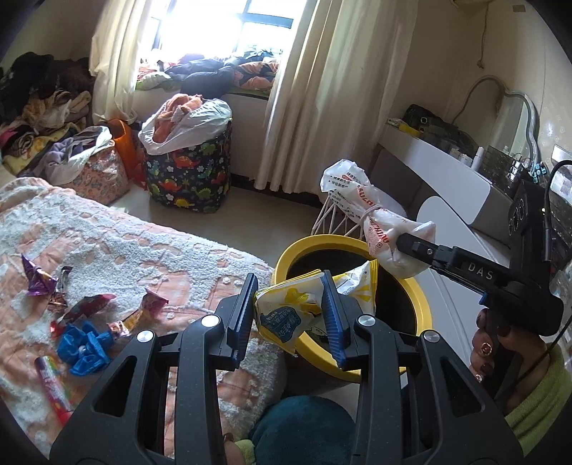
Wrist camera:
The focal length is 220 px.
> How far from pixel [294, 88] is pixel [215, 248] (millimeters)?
Just about 1030mm.
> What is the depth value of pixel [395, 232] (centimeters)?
Roughly 19.6cm.
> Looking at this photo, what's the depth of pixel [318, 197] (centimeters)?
That's 147.5cm.
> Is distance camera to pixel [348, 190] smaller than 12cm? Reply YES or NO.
NO
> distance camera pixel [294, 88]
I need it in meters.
Depth: 1.001m.
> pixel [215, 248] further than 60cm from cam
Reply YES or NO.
NO
